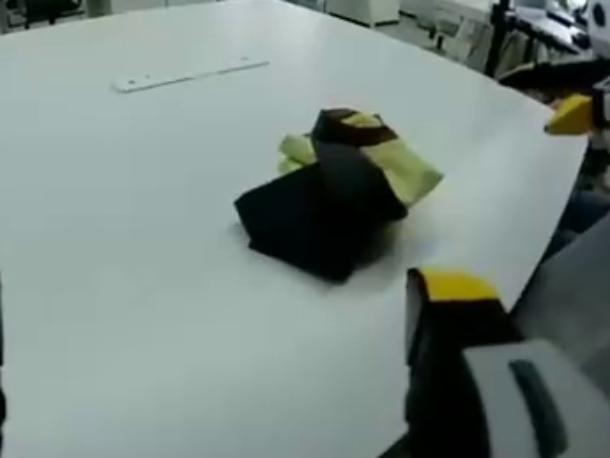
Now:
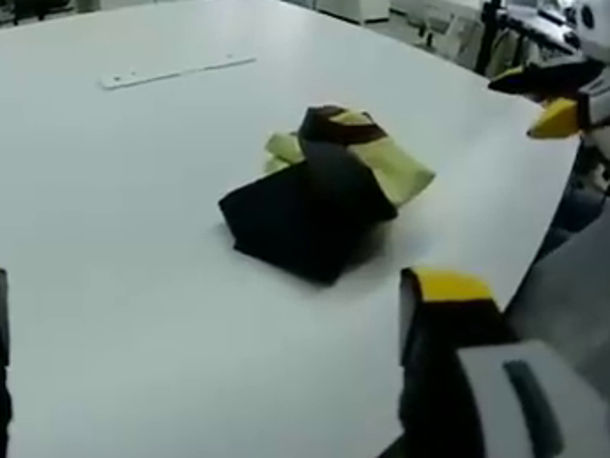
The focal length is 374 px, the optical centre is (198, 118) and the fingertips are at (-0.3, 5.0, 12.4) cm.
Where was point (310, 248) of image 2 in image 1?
[322, 247]
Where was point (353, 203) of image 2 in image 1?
[364, 203]
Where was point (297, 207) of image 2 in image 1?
[310, 207]
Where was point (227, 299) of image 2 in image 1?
[241, 297]
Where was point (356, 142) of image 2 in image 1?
[367, 143]
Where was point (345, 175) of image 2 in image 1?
[357, 177]
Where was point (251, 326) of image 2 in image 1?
[265, 323]
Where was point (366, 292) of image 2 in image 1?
[377, 290]
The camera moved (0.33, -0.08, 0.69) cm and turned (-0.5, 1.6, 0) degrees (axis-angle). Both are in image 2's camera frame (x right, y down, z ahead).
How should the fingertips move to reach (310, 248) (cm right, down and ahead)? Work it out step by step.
In image 1: (322, 247)
Lens distortion: too large to triangulate
Depth by eye ≈ 27.3 cm
Right of the camera ≈ 8.8 cm
Down from the camera ≈ 10.2 cm
From the fingertips = (right, down, depth) - fingertips = (8.8, 10.2, 27.3) - (-0.3, 5.0, 12.4) = (9.1, 5.2, 14.9) cm
Between the fingers? no
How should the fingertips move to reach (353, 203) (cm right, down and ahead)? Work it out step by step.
In image 1: (364, 203)
Lens distortion: too large to triangulate
Depth by eye ≈ 26.7 cm
Right of the camera ≈ 12.0 cm
Down from the camera ≈ 6.6 cm
From the fingertips = (right, down, depth) - fingertips = (12.0, 6.6, 26.7) - (-0.3, 5.0, 12.4) = (12.3, 1.6, 14.3) cm
Between the fingers? no
